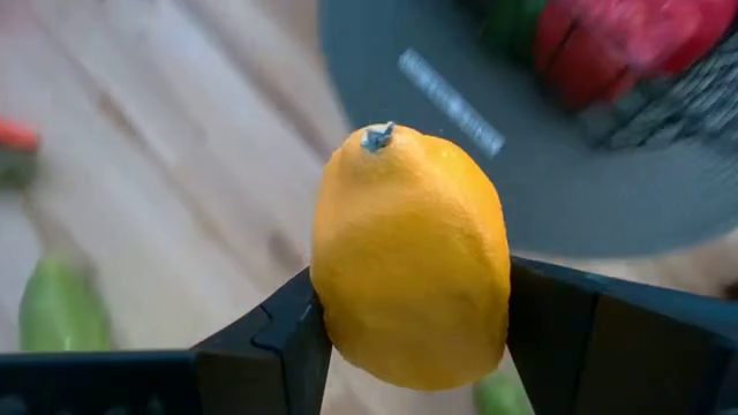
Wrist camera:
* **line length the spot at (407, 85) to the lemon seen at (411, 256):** 222 mm
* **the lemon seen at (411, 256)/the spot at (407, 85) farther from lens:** the spot at (407, 85)
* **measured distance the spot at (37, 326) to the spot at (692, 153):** 457 mm
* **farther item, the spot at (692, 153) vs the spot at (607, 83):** the spot at (692, 153)
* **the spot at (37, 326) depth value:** 248 mm
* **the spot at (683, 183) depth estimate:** 250 mm
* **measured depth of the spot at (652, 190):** 252 mm
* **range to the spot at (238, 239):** 279 mm
